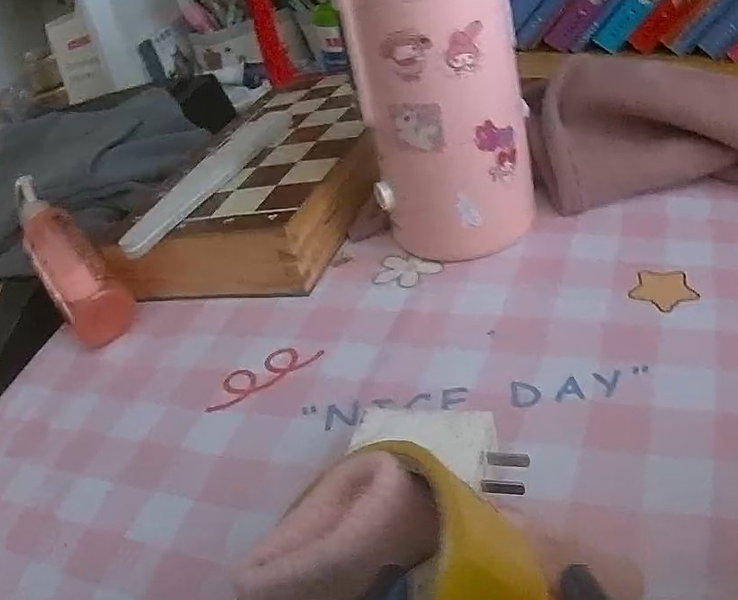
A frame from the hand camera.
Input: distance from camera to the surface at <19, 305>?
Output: 45.4 centimeters from the camera.
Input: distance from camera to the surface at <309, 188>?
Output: 38.5 centimeters from the camera.
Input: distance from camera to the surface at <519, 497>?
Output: 23.4 centimeters from the camera.
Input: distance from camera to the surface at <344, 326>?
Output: 34.7 centimeters from the camera.
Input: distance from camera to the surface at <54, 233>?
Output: 41.5 centimeters from the camera.
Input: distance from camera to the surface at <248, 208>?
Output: 38.5 centimeters from the camera.
